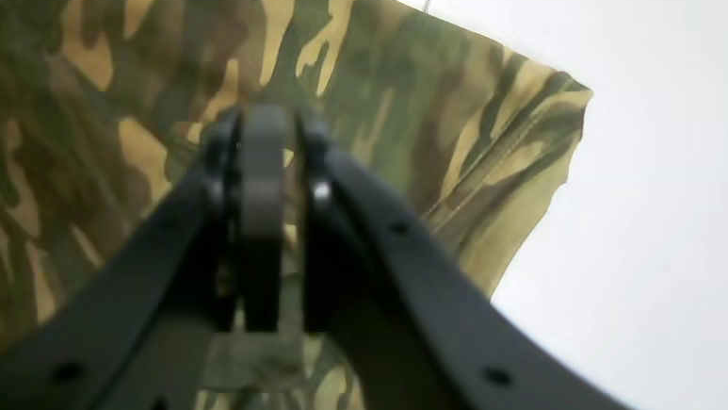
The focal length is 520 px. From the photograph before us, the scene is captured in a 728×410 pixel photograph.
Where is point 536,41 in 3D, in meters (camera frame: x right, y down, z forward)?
(0.070, -0.068, 0.228)

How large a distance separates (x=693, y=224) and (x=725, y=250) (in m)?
0.018

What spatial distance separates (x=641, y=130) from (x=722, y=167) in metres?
0.038

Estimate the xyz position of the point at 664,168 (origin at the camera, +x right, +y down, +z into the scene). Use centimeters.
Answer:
(12.5, -1.6, 24.1)

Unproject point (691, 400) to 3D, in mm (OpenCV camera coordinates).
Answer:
(141, 85, 254)

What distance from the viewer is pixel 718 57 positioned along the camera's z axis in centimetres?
23.9

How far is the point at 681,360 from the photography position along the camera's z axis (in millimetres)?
251

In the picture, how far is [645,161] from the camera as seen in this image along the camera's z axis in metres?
0.239

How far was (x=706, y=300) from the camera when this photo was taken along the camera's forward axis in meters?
0.250

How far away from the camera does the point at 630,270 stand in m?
0.243

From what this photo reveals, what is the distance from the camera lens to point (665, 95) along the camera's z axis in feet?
0.780

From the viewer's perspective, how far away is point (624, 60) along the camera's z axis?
23.4 centimetres

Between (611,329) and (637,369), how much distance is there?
0.021 m

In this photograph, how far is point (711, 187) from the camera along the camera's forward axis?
0.244 m

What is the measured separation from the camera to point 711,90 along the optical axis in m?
0.240

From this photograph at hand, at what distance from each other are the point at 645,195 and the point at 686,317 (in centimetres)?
5.7
